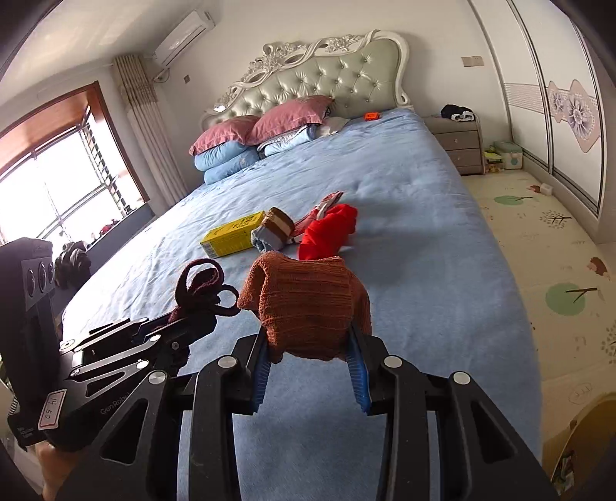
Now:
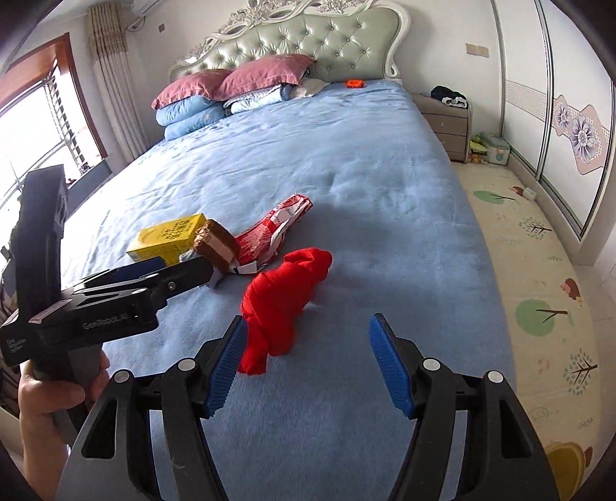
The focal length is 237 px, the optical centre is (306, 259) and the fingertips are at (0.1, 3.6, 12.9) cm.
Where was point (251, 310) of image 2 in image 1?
[308, 239]
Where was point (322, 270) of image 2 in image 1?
[352, 219]
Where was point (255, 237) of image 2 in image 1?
[304, 224]
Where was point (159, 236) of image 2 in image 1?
[229, 228]
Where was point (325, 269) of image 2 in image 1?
[354, 218]
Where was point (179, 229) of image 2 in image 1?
[246, 221]
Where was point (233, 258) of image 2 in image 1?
[290, 234]
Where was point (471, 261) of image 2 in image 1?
[462, 211]
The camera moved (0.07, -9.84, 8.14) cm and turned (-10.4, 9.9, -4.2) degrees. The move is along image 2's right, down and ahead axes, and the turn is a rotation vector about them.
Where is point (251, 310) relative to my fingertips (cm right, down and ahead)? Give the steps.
Match in image 1: (308, 239)
Lens distortion: small
With the camera's turn undone = (308, 239) rotated by (10.4, -9.9, 4.2) degrees = (269, 193)
Parallax in y = 193 − 310 = -117 px
Pixels from centre = 193 − 259 = -66 px
Depth = (focal length × move down − pixels from centre × move ahead) / parallax = (237 × (-9.84) − (-66) × 8.14) / (-117) = (-2332.08 − (-537.24)) / (-117) = -1794.84 / (-117) = 15.3 cm
Right of the camera ≈ -3.7 cm
Down from the camera ≈ 3.4 cm
From the fingertips = (right, down, depth) − fingertips = (-3.7, 3.4, 15.3) − (0.1, 3.6, 12.9) = (-3.8, -0.2, 2.4) cm
Between the fingers? no
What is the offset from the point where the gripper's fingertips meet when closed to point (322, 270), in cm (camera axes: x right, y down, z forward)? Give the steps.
Match in image 1: (352, 219)
Lens distortion: small
With the camera's turn undone = (352, 219) rotated by (10.4, -9.9, 4.2) degrees = (316, 176)
Parallax in y = 176 − 270 = -94 px
Pixels from centre = 176 − 259 = -83 px
Depth = (focal length × move down − pixels from centre × move ahead) / parallax = (237 × (-9.84) − (-83) × 8.14) / (-94) = (-2332.08 − (-675.62)) / (-94) = -1656.46 / (-94) = 17.6 cm
Right of the camera = (x − centre x) × depth / focal length = (322 − 306) × 17.6 / 237 = 1.2 cm
Down from the camera = (y − centre y) × depth / focal length = (270 − 259) × 17.6 / 237 = 0.8 cm
From the fingertips = (right, down, depth) − fingertips = (1.2, 0.8, 17.6) − (0.1, 3.6, 12.9) = (1.1, -2.8, 4.7) cm
Between the fingers? no
